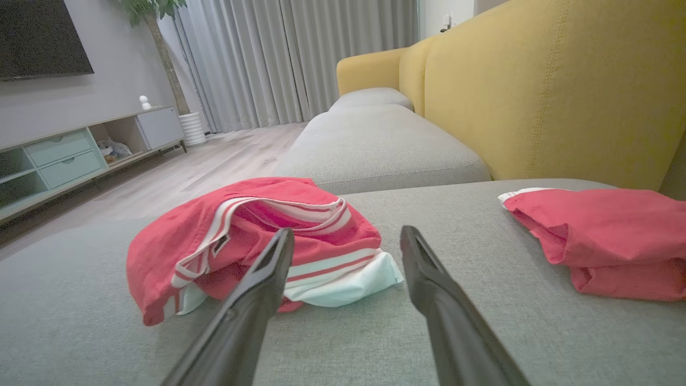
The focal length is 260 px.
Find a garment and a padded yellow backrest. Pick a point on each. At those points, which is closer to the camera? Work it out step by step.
Garment: at (194, 252), depth ≈ 18.9 cm
Padded yellow backrest: at (556, 76), depth ≈ 44.4 cm
Depths: 18.9 < 44.4
Closer: garment
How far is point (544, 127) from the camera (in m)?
0.488
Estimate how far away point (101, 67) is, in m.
2.230
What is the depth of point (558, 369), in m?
0.161
